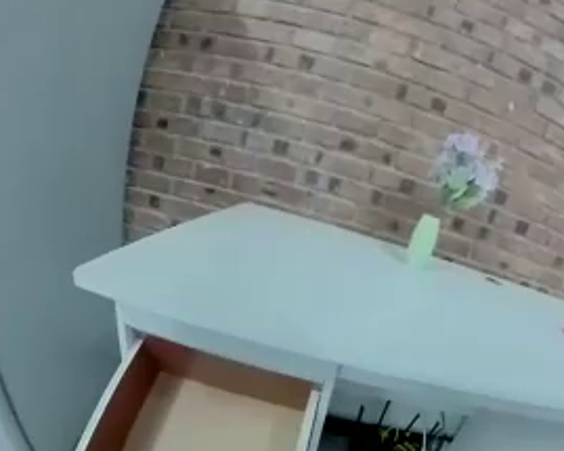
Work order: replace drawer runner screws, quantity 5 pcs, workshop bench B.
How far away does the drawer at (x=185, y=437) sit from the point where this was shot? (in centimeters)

48.9 cm

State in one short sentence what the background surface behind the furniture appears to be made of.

It appears to be made of brick.

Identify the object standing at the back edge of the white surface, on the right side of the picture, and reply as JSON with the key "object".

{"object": "pale green vase with flowers"}

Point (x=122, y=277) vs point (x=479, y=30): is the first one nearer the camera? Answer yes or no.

yes

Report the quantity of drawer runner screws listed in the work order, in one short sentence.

The work order lists 5 pcs of drawer runner screws.

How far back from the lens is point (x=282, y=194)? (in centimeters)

101.7 cm

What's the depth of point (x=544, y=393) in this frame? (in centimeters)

28.8 cm

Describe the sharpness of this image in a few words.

Soft and slightly blurry

